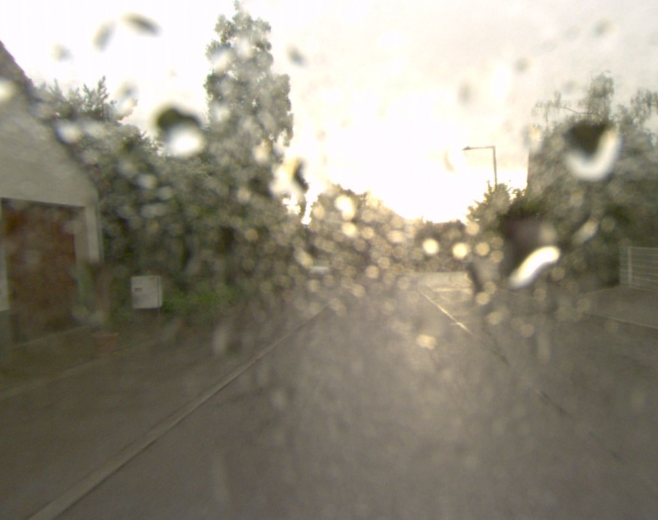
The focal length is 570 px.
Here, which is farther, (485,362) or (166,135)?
(166,135)

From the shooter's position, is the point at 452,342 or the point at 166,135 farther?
the point at 166,135

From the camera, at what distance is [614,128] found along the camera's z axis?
30310 mm

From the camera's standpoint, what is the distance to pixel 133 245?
15.6 meters

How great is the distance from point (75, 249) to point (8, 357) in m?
3.73

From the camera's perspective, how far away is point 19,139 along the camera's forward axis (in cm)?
1151

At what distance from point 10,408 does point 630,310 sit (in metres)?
14.2

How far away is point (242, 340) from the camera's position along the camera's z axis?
12.4m

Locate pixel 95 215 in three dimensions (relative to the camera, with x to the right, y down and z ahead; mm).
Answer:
(-5411, -1044, 14169)

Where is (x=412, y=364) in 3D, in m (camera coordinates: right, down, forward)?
(1.40, 1.67, 9.00)

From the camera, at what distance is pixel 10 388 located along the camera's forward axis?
8.50 meters

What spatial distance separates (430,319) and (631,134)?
20.4 meters

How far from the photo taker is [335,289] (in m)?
32.3

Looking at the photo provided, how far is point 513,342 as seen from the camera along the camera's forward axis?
11.0 meters

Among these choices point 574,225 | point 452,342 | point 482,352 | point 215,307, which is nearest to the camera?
point 482,352

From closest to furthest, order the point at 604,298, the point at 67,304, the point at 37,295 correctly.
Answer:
the point at 37,295 → the point at 67,304 → the point at 604,298

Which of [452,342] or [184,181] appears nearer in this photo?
[452,342]

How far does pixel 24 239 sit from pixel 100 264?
2.29 metres

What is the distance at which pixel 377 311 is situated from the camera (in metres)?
18.3

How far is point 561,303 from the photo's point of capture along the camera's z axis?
1873 centimetres

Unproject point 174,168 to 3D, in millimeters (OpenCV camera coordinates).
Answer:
(-4953, -3024, 19430)

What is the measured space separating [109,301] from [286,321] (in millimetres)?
4529

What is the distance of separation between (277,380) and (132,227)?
28.1 feet
